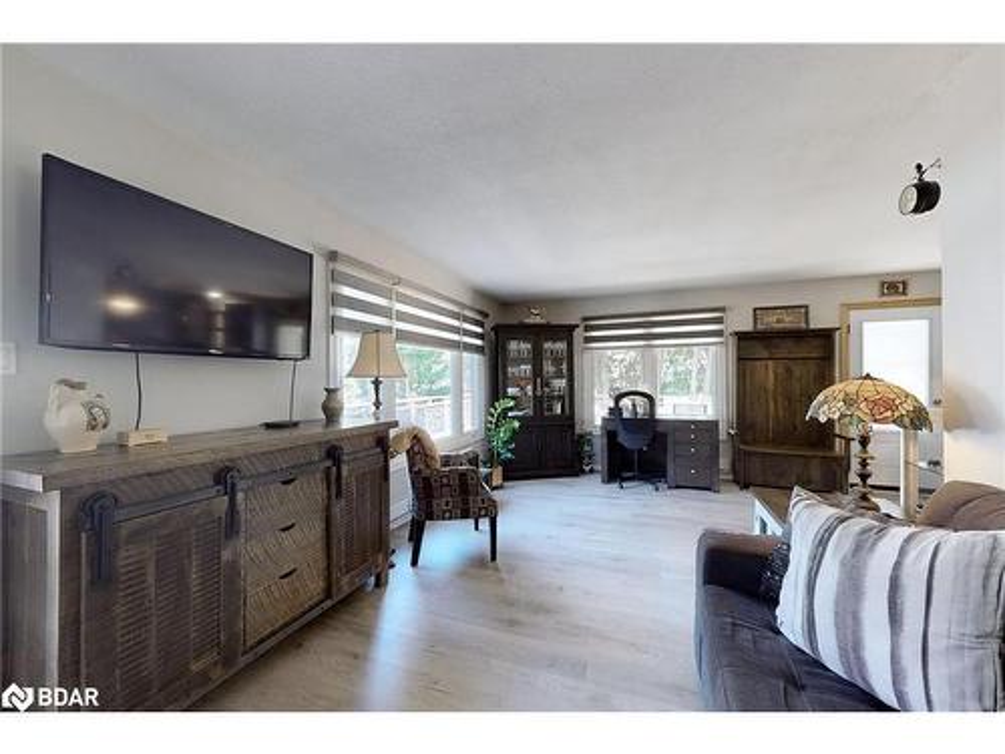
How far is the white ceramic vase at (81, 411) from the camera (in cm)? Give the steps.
Edges: (74, 378), (74, 453)
Physical size ≈ 23.2 cm
Apparent size = 453 − 378 = 75 px
Focal length ≈ 420 px
Depth = focal length × physical size ÷ apparent size = 420 × 23.2 ÷ 75 = 129.9 cm
